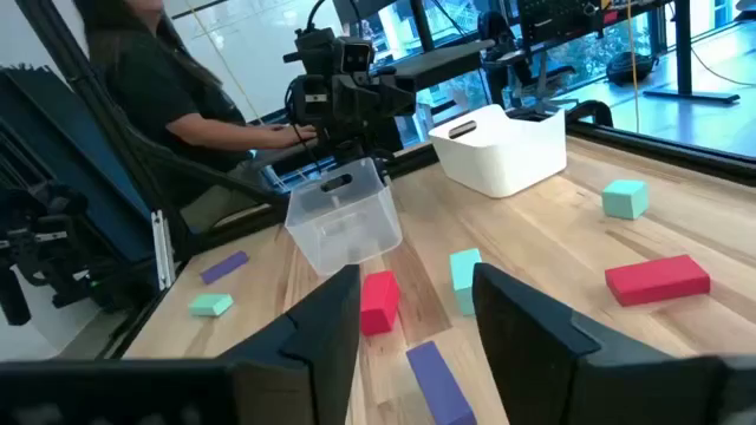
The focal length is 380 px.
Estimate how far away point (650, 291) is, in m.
0.287
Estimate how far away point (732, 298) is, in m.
0.272
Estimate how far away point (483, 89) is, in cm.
285.2
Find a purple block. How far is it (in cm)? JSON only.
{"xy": [238, 260], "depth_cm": 63.1}
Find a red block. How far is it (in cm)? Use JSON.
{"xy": [667, 278], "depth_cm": 28.7}
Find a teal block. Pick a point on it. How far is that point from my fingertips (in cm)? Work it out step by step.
Where the fingertips would meet: pixel (422, 279), depth ≈ 10.9 cm
Teal block: pixel (626, 194), depth ≈ 37.8 cm
Forward = object depth - fingertip depth = 37.8 - 10.9 = 26.9 cm
Right of the fingertips ≈ 22.9 cm
Down from the fingertips ≈ -3.8 cm
Distance = √(forward² + right² + down²) = √(26.9² + 22.9² + (-3.8)²) = 35.5 cm
